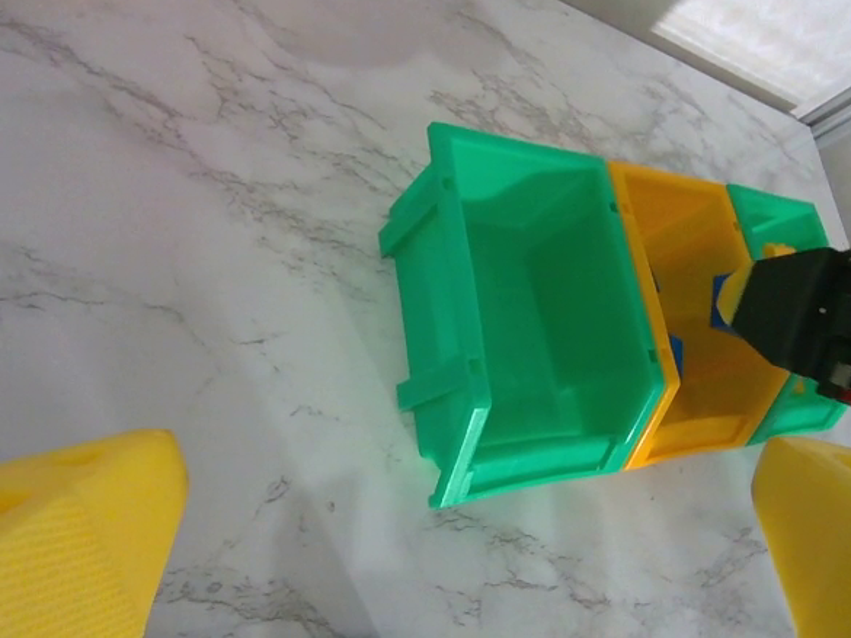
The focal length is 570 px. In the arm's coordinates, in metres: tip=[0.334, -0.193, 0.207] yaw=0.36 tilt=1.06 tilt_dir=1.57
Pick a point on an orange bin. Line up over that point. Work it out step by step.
Orange bin: pixel (680, 217)
Where the gripper would land: (235, 516)
Offset right in the picture: about 0.267 m
Offset up in the picture: about 0.213 m
Picture right, in the arm's axes = (cos(yaw), sin(yaw)) = (cos(0.36), sin(0.36)) = (0.936, 0.352)
Picture up, in the arm's axes = (-sin(yaw), cos(yaw)) = (-0.352, 0.936)
Move = offset right * picture right + offset up * picture up = 0.267 * (0.936, 0.352) + 0.213 * (-0.352, 0.936) = (0.175, 0.293) m
New position = tip + move = (0.334, -0.193) + (0.175, 0.293) = (0.509, 0.100) m
Distance to move = sqrt(0.175^2 + 0.293^2) = 0.341 m
Already lined up (within 0.02 m)? 0.341 >= 0.02, so no
